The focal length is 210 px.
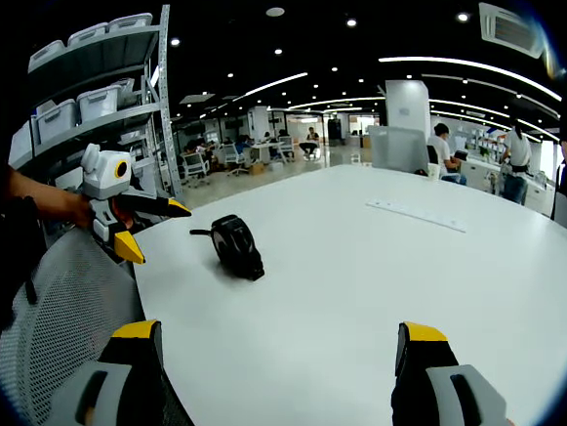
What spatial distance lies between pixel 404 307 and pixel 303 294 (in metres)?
0.139

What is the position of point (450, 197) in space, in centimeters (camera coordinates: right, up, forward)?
(60.0, 6.2, 56.4)

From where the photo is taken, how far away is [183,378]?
144 millimetres

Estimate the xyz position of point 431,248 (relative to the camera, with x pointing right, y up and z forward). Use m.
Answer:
(0.288, -0.066, 0.322)

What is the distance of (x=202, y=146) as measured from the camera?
4753mm

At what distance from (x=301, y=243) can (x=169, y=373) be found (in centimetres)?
30.5

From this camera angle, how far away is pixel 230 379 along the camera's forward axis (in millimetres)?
150

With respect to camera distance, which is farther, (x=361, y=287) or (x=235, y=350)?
(x=361, y=287)

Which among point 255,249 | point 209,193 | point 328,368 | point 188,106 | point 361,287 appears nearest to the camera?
point 328,368

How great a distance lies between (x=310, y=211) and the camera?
51.9 cm

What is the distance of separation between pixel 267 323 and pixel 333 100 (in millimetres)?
5697

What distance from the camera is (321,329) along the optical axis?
0.675 feet

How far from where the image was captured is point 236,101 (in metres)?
4.805

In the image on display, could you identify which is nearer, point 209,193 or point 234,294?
point 234,294

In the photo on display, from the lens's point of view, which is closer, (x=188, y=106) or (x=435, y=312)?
(x=435, y=312)

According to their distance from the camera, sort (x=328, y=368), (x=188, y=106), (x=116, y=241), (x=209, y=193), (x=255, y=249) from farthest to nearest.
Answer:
1. (x=188, y=106)
2. (x=209, y=193)
3. (x=255, y=249)
4. (x=116, y=241)
5. (x=328, y=368)

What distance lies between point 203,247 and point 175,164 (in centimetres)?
80.3

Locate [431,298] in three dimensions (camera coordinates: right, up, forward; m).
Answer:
(0.208, -0.116, 0.215)

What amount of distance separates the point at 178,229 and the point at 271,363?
1.473 feet

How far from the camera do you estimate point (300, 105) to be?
16.015 ft

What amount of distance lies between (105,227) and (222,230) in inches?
6.88

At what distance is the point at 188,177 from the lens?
14.856 feet

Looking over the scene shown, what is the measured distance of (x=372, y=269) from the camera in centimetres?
29.5
